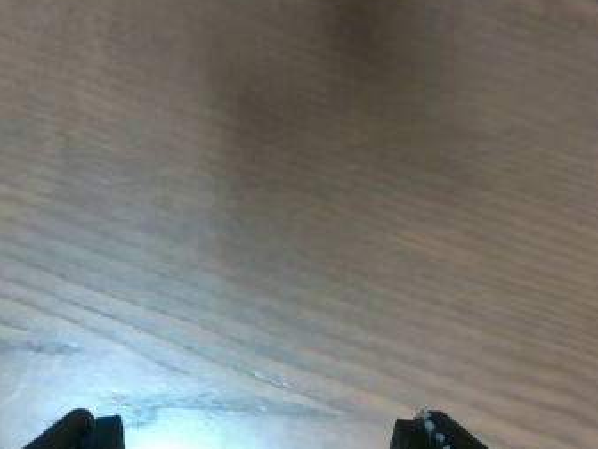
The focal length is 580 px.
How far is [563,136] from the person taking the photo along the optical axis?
9.82 inches

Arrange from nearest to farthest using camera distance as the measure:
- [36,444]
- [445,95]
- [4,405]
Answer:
[36,444], [4,405], [445,95]

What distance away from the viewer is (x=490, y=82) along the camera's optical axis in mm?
245

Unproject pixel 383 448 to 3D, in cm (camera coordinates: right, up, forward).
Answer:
(3.4, -9.2, 23.8)

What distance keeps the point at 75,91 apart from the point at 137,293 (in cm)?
8.2

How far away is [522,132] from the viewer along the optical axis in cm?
24.7

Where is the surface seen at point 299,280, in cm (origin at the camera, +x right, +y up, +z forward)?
(0.0, -2.3, 23.3)

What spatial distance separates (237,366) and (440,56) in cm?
15.0

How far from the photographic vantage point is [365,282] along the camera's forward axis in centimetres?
23.7

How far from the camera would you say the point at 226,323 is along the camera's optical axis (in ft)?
0.749

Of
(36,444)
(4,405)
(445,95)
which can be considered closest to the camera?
(36,444)

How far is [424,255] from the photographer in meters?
0.240

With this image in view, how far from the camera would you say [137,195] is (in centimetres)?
22.3

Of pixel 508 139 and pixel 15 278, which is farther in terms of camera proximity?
pixel 508 139

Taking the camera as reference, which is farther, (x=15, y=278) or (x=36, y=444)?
(x=15, y=278)

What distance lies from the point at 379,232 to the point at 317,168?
0.036m

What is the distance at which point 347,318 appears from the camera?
0.236 metres

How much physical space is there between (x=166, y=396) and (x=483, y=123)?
0.169 meters

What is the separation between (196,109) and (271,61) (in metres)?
0.035

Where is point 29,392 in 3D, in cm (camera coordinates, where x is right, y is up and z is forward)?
(-10.6, -6.6, 21.7)

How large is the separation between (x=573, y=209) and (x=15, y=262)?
0.749 ft

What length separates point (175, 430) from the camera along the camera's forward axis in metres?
0.225
